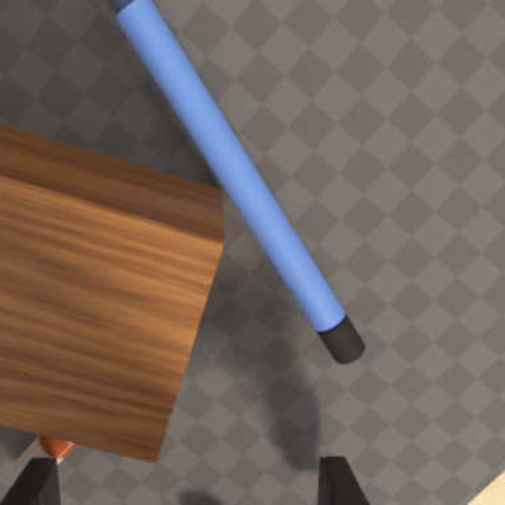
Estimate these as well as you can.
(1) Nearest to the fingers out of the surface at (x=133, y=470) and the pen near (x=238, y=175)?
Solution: The surface at (x=133, y=470).
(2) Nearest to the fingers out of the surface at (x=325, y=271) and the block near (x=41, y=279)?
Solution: The surface at (x=325, y=271).
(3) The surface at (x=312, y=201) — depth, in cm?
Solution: 16.2 centimetres.
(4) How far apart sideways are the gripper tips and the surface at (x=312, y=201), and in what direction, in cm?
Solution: Right by 3.6 centimetres.
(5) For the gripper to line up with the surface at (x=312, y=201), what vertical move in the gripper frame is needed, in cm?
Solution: Up by 8.7 centimetres.
